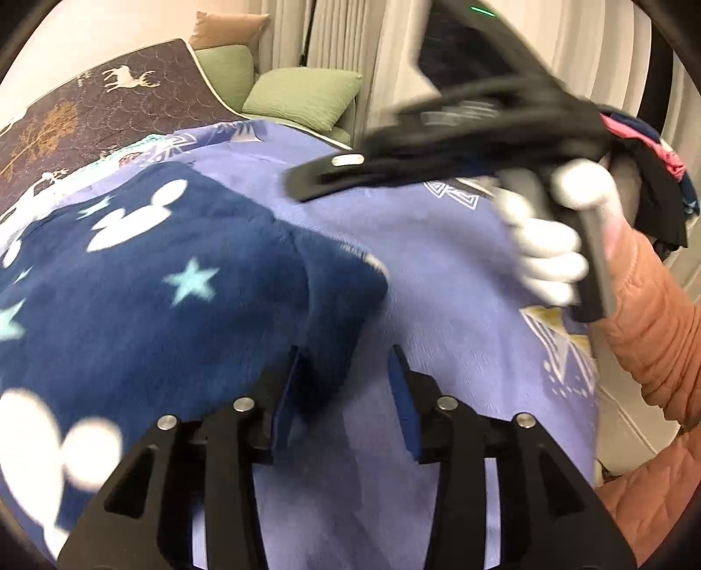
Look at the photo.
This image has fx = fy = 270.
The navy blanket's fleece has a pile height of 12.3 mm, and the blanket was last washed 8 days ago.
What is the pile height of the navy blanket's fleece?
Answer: The pile height of the navy blanket's fleece is 12.3 mm.
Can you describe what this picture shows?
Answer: A black gripper's jaws reach toward a navy blue blanket with white shapes and light stars on a bed, while a white-gloved hand holds another black device at the right.
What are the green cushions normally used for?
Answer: Resting or leaning on
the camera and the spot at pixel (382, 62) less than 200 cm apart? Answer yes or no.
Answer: yes
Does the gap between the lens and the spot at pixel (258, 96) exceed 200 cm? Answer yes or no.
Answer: no
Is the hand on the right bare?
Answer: No, it is wearing a white glove.
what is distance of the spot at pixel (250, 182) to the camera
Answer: about 26 cm
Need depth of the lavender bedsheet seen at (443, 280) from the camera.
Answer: about 20 cm
